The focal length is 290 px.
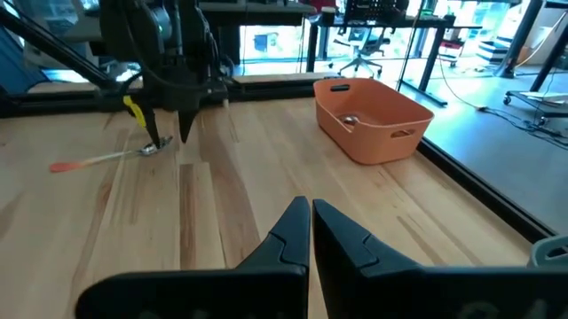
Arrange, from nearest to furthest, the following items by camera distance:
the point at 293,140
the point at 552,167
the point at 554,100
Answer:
the point at 293,140, the point at 552,167, the point at 554,100

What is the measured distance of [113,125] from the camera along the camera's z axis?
52.9 cm

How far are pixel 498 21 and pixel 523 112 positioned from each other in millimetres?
2053

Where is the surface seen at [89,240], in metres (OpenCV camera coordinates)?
(-0.222, 0.090, 0.316)

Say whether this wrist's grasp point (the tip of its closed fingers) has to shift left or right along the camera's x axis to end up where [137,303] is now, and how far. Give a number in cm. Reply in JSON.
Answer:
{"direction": "left", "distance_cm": 2.9}

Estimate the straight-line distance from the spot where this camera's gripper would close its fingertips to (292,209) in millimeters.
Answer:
20

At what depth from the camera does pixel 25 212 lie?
1.127 feet

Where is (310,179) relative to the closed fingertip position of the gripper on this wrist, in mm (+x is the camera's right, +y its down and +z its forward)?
(20, 11, 323)

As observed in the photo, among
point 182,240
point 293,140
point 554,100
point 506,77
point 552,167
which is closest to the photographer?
point 182,240

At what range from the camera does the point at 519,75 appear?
381.1 cm

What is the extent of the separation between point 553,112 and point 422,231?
3324 mm

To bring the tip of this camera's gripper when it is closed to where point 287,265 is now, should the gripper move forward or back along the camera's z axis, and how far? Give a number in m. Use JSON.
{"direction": "back", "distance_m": 0.051}

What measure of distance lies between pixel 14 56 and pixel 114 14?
2.537m

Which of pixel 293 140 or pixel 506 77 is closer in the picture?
pixel 293 140

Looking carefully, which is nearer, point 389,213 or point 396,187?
point 389,213

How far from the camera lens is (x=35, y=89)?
0.629 meters

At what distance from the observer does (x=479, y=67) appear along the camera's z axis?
3863 millimetres

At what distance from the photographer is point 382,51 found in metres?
3.405

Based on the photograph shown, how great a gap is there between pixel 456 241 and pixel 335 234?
1.133 feet

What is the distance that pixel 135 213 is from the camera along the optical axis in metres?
0.352

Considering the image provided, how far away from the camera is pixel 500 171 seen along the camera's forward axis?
6.604 feet

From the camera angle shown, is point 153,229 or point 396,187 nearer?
point 153,229

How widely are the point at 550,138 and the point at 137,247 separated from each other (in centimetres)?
326.3

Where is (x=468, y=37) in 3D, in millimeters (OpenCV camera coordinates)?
(2545, -1742, 4067)

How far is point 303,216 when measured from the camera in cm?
8.5

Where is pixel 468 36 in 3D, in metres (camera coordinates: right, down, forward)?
(2.539, -1.751, 4.057)

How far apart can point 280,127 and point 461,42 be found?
436.0 cm
